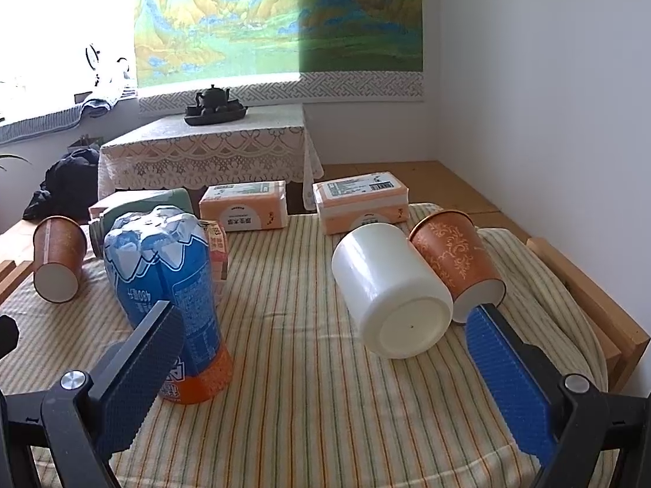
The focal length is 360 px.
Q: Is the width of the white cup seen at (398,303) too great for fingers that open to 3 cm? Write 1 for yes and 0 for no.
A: 1
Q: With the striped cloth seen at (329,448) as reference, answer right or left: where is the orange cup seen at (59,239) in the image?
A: Left.
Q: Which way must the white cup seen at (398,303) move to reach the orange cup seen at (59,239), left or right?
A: Left.
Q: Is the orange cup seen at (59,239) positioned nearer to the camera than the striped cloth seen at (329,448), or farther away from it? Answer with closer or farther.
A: Farther.
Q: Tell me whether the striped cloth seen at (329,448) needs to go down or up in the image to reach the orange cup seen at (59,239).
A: Up.
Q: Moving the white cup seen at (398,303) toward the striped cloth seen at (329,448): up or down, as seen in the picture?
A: Down.
